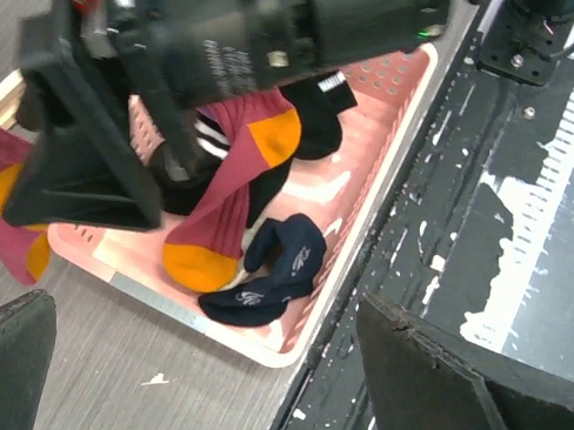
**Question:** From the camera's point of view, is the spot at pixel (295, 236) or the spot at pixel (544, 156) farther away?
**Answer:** spot at pixel (544, 156)

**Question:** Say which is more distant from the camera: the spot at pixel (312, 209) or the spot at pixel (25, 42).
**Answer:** spot at pixel (312, 209)

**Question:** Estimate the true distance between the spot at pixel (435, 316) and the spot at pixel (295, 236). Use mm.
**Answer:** 144

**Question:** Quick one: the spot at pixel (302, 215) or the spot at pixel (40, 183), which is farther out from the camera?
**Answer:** spot at pixel (302, 215)

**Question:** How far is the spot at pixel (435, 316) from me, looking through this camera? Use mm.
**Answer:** 446

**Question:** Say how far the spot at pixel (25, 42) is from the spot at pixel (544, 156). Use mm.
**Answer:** 478

